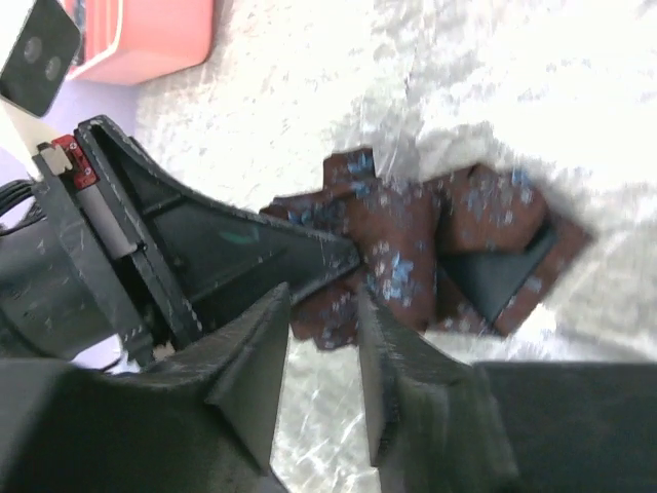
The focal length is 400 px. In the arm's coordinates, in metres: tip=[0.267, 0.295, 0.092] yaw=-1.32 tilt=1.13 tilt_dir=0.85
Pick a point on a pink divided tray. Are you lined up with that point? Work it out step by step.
Pink divided tray: pixel (138, 40)
Going straight down, the gripper lands at: (396, 285)
Error right in the image: about -0.265 m
Error up in the image: about 0.188 m
Image right, in the arm's axes = (cos(yaw), sin(yaw)) = (cos(-1.32), sin(-1.32)) = (0.248, -0.969)
Image up, in the arm's axes = (-sin(yaw), cos(yaw)) = (0.969, 0.248)
Move = error right * image right + error up * image up = -0.265 * (0.248, -0.969) + 0.188 * (0.969, 0.248) = (0.116, 0.303) m
Target = tip + move = (0.267, 0.295) + (0.116, 0.303) = (0.383, 0.598) m
Length of the move = sqrt(0.116^2 + 0.303^2) = 0.324 m
Lined up (within 0.02 m)? 0.324 >= 0.02, so no
